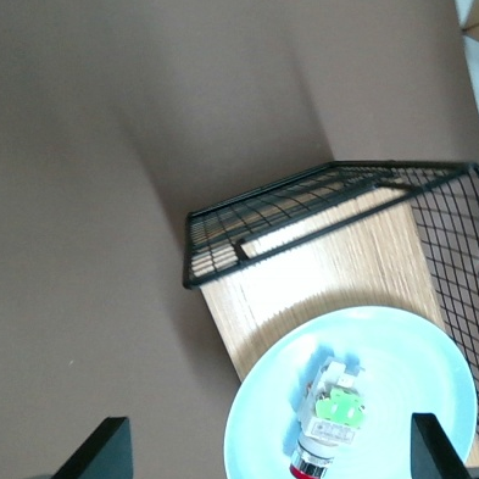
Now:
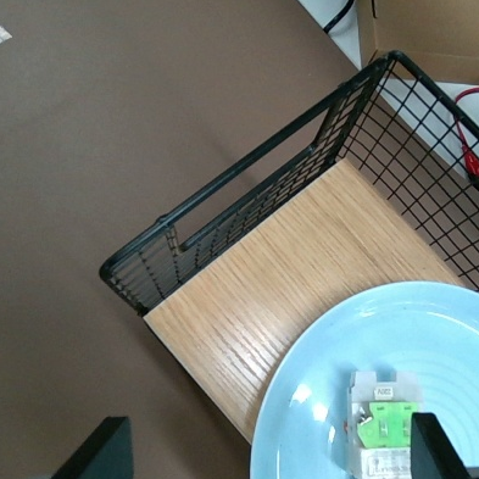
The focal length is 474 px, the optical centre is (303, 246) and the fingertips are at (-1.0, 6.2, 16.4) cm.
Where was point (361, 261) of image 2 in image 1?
[373, 271]
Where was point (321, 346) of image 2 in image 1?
[316, 328]
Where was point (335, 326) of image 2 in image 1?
[333, 318]
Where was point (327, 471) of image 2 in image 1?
[283, 409]
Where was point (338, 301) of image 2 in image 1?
[342, 304]
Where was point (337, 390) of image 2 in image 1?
[313, 361]
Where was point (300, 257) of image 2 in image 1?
[327, 253]
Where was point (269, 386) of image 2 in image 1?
[268, 351]
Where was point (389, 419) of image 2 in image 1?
[340, 403]
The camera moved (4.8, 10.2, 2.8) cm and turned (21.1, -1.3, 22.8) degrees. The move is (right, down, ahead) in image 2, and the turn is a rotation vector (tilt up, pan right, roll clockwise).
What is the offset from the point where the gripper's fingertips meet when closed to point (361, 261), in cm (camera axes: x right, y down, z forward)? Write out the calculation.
Same point in image 1: (373, 271)
Lens distortion: small
Corrected for the turn = (373, 271) rotated by (-21.1, 1.3, -22.8) degrees = (431, 418)
Shift in y = 418 - 261 = 157 px
Pixels from centre = 418 - 246 = 172 px
Depth = (focal length * move down - pixels from centre * move ahead) / shift = (474 * 10.2 - 172 * 2.8) / 157 = (4834.8 - 481.6) / 157 = 4353.2 / 157 = 27.7 cm
Right of the camera = (x - centre x) * depth / focal length = (361 - 303) * 27.7 / 474 = 3.4 cm
Down from the camera = (y - centre y) * depth / focal length = (261 - 246) * 27.7 / 474 = 0.9 cm
Offset = (right, down, depth) - fingertips = (3.4, 0.9, 27.7) - (-1.0, 6.2, 16.4) = (4.4, -5.3, 11.3) cm
If I closed now, would that point be between the fingertips? no
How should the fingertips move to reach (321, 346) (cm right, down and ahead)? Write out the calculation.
Same point in image 1: (316, 328)
Lens distortion: small
Corrected for the turn = (316, 328) rotated by (-21.1, 1.3, -22.8) degrees = (402, 508)
Shift in y = 508 - 346 = 162 px
Pixels from centre = 508 - 246 = 262 px
Depth = (focal length * move down - pixels from centre * move ahead) / shift = (474 * 10.2 - 262 * 2.8) / 162 = (4834.8 - 733.6) / 162 = 4101.2 / 162 = 25.3 cm
Right of the camera = (x - centre x) * depth / focal length = (321 - 303) * 25.3 / 474 = 1.0 cm
Down from the camera = (y - centre y) * depth / focal length = (346 - 246) * 25.3 / 474 = 5.3 cm
Offset = (right, down, depth) - fingertips = (1.0, 5.3, 25.3) - (-1.0, 6.2, 16.4) = (2.0, -0.9, 8.9) cm
If I closed now, would that point be between the fingertips? no
